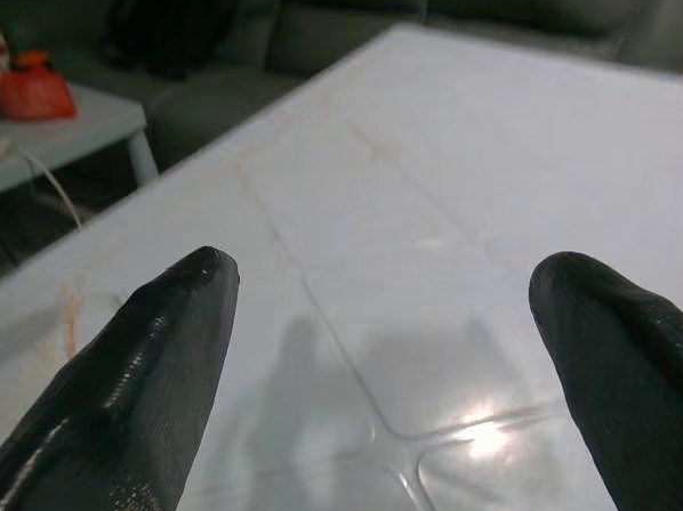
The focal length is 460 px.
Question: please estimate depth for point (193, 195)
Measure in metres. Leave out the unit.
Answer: 0.290

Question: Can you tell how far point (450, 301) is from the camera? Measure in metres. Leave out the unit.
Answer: 0.230

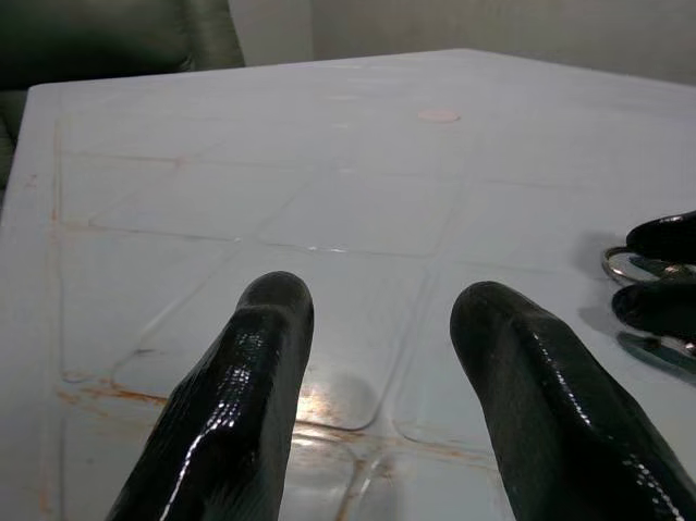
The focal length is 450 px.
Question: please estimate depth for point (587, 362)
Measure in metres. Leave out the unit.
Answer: 0.067

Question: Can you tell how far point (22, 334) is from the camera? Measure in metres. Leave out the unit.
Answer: 0.187

